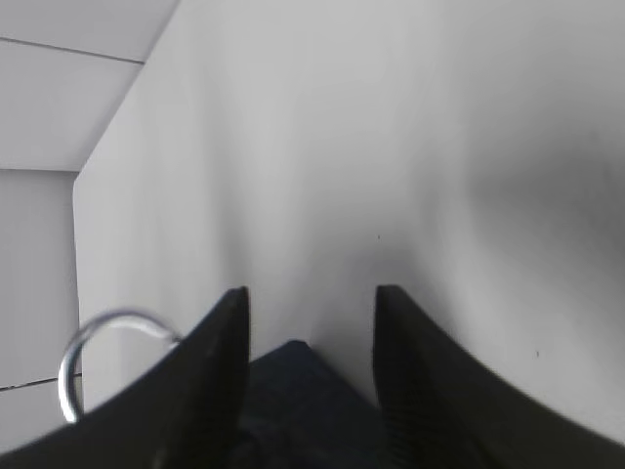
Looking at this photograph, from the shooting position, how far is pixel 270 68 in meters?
0.27

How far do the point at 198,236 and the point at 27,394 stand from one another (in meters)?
0.56

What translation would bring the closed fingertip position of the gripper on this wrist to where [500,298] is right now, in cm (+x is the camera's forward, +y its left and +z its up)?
(2.7, -5.8, 0.0)

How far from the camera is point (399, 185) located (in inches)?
7.16

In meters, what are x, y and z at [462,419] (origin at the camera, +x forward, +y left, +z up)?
(0.066, -0.020, -0.028)

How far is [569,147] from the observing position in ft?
0.42

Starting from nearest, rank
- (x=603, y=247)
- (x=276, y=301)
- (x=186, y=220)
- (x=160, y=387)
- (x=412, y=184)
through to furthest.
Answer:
(x=160, y=387)
(x=603, y=247)
(x=412, y=184)
(x=276, y=301)
(x=186, y=220)

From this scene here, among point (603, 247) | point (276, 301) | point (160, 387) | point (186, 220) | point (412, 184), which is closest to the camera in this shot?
point (160, 387)

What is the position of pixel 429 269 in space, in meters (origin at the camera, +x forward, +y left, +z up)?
(0.171, -0.041, -0.019)

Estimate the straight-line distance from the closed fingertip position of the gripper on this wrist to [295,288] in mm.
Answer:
126

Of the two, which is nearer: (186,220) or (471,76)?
(471,76)

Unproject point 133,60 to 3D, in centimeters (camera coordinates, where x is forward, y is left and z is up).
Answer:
(46.7, 17.6, 15.2)

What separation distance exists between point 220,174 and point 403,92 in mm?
179

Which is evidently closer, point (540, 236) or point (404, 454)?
point (404, 454)

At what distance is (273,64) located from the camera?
26.6cm

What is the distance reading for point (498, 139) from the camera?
0.481 ft

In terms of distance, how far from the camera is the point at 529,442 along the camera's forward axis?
0.199 feet

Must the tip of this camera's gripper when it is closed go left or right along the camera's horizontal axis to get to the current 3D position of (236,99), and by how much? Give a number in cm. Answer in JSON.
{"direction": "left", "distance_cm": 4.8}

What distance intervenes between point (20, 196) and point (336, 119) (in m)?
0.74

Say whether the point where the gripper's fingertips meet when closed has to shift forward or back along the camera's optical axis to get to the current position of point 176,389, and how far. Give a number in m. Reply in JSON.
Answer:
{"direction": "back", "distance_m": 0.047}

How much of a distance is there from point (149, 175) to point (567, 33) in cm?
40.2

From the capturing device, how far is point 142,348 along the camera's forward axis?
1.601 ft

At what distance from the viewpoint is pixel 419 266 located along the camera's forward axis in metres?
0.17

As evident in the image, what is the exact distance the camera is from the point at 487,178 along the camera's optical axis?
0.15 m

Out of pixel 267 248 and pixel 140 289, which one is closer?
pixel 267 248

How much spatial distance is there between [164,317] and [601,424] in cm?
37.2

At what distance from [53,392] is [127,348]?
320 millimetres
